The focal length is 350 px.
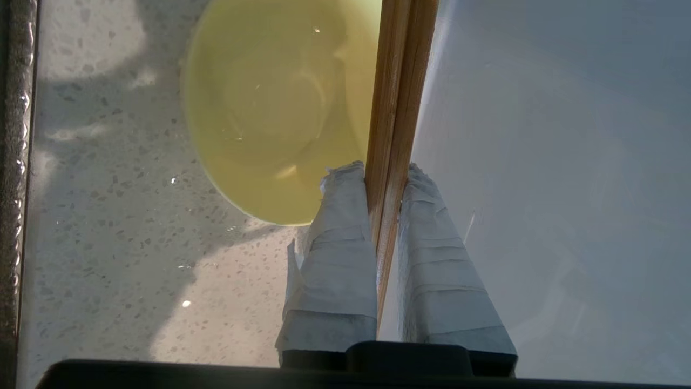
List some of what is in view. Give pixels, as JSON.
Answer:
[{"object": "chopsticks", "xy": [397, 102]}, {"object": "bowl", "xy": [270, 114]}, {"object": "counter", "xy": [108, 227]}]

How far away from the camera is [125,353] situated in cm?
20.2
